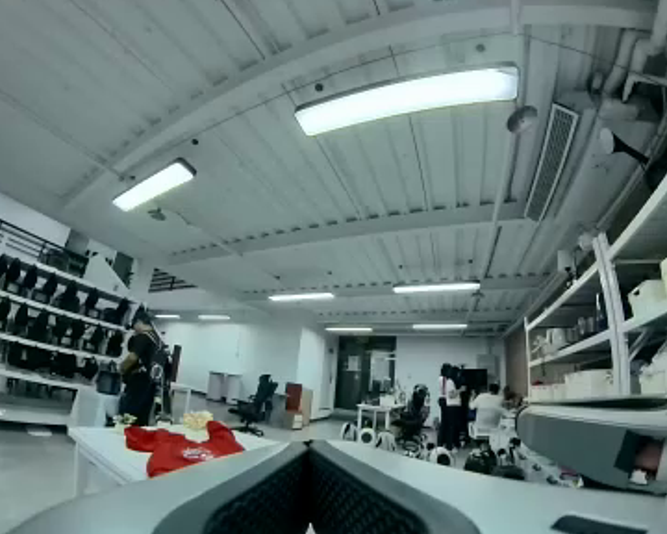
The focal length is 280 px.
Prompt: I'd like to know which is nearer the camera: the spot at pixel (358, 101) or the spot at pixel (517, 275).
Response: It looks like the spot at pixel (358, 101) is nearer.

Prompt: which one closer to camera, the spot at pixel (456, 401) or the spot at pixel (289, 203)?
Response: It's the spot at pixel (289, 203).

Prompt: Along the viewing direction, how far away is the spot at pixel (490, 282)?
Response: Estimated at 4.32 meters.

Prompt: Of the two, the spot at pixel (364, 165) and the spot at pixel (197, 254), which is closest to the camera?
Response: The spot at pixel (364, 165) sits closer.

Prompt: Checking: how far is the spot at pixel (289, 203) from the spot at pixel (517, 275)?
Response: Somewhere around 3.75 meters.

